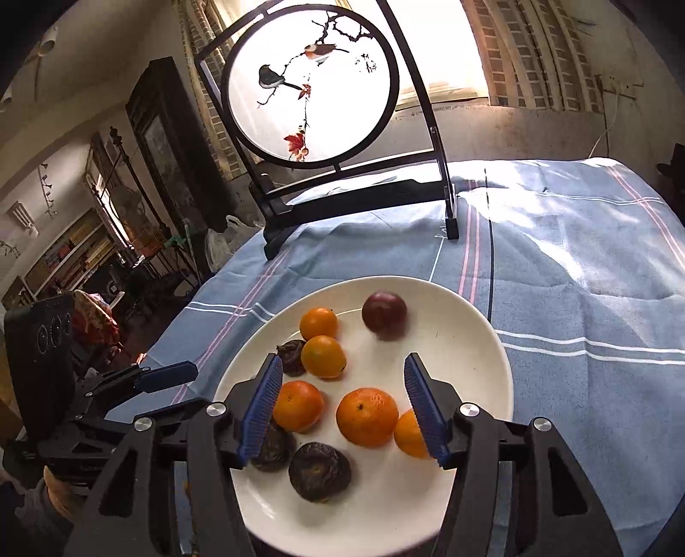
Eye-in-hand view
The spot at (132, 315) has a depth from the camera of 112 in.
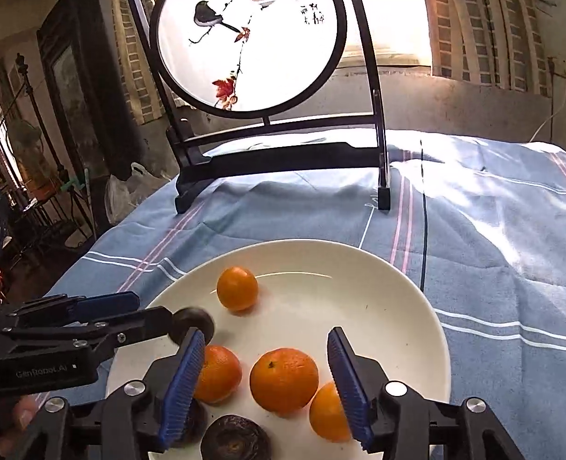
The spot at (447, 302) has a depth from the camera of 9 in.
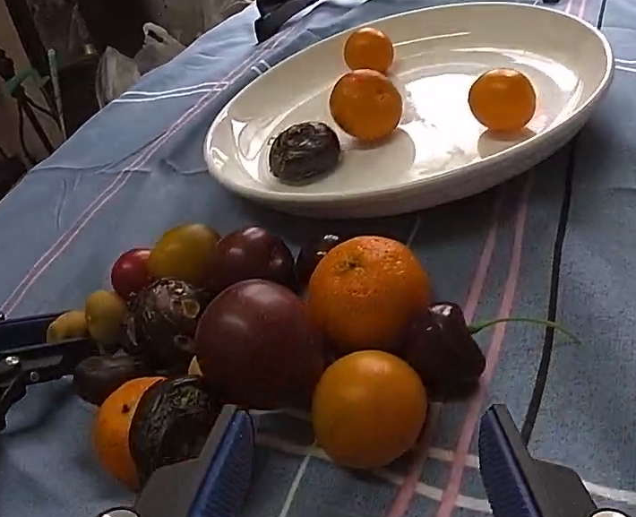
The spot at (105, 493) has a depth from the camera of 7 in.
